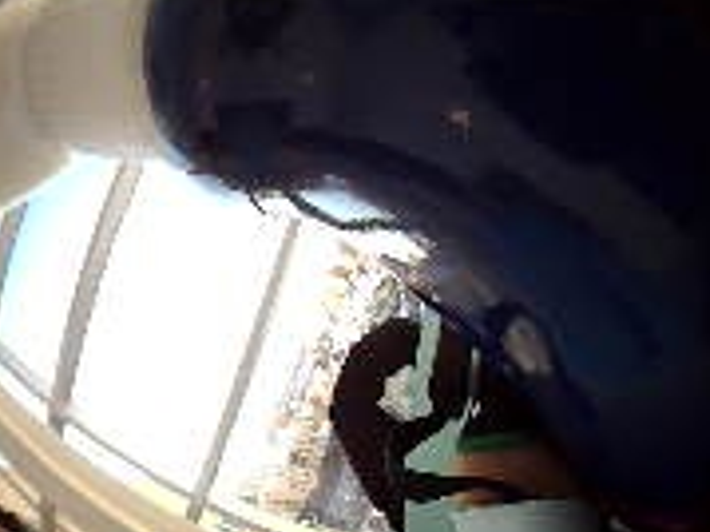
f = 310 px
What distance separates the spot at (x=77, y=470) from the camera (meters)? Around 0.936m
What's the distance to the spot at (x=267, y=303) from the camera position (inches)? Around 59.5in
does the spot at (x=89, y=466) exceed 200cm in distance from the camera No
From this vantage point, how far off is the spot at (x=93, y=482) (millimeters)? Around 937mm
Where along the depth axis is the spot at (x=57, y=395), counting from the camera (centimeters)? Around 133.1cm
